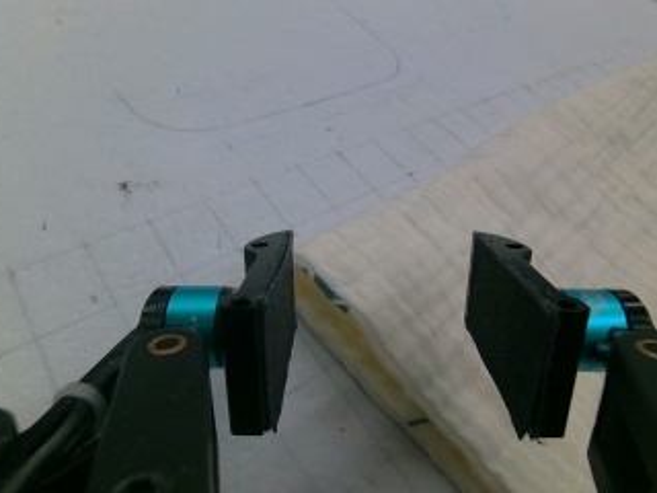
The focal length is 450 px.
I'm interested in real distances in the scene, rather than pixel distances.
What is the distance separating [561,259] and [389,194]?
70 millimetres

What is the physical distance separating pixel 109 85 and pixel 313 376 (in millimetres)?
145

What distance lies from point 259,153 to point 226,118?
0.94 inches

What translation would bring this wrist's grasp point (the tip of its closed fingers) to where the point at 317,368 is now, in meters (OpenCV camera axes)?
(-0.016, 0.027, 0.011)

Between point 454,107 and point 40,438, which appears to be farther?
point 454,107

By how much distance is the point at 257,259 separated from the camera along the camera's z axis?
0.088 meters

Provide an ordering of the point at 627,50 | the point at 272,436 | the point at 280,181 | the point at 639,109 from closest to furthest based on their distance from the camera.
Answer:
the point at 272,436, the point at 280,181, the point at 639,109, the point at 627,50

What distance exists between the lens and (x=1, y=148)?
0.493ft

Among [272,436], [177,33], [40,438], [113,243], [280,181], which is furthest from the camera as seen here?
[177,33]

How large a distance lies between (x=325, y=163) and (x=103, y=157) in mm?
80

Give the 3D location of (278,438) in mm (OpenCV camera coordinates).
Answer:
(-12, 47, 110)

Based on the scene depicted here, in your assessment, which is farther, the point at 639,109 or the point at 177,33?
the point at 639,109

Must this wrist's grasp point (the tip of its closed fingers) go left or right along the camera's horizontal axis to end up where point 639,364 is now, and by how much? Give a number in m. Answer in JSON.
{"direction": "right", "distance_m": 0.030}

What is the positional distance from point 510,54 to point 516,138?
3.63 inches

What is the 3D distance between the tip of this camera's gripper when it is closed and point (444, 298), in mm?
27

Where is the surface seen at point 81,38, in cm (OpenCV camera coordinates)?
(-11.0, -9.3, 19.8)

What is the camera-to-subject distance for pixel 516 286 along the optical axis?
0.080 m

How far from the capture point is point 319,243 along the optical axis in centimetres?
13.8

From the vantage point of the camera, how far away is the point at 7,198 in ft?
0.454

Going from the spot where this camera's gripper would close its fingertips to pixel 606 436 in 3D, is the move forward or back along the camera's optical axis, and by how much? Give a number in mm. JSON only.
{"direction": "back", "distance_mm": 48}

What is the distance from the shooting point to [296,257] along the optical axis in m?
0.126

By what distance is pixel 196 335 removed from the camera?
0.225ft

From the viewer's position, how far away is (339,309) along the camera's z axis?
0.411 feet

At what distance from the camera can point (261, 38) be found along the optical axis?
22.7cm

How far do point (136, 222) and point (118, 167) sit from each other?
27mm

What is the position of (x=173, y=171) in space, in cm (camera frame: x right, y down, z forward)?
(-5.5, -2.7, 15.8)

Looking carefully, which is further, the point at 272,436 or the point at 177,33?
the point at 177,33
